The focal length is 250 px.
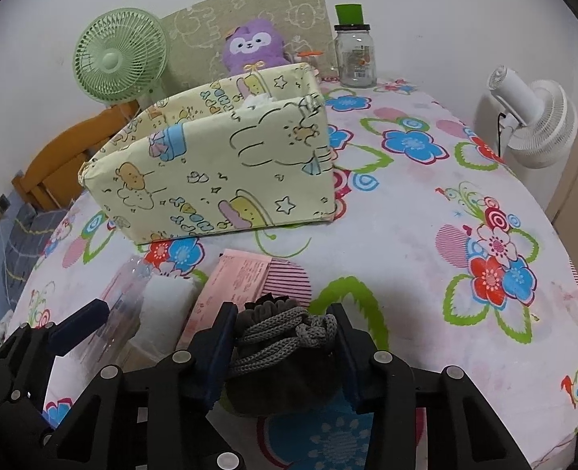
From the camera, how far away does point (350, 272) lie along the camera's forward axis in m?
0.16

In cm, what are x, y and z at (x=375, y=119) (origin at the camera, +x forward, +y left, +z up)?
(31.0, -12.3, 16.4)

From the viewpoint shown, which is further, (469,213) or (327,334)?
(469,213)

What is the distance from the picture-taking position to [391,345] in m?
0.12

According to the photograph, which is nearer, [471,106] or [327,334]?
[327,334]

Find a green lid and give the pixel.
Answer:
[349, 15]

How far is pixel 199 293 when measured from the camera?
0.17 m

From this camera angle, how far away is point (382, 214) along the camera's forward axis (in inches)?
7.36

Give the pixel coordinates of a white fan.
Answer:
(533, 119)

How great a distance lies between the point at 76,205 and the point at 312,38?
2.083 ft

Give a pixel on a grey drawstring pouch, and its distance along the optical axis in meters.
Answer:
[283, 357], 0.085 meters

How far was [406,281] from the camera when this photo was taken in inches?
5.70

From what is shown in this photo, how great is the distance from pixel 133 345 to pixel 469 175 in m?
0.33

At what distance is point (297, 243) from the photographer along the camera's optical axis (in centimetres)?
18.3

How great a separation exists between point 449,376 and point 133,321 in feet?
0.61

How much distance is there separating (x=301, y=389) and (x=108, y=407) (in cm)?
7.0

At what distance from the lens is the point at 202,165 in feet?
0.48

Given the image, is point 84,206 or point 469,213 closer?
point 469,213

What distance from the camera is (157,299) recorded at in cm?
14.9

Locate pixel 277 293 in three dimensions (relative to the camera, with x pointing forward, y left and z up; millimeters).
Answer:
(158, 7, -38)
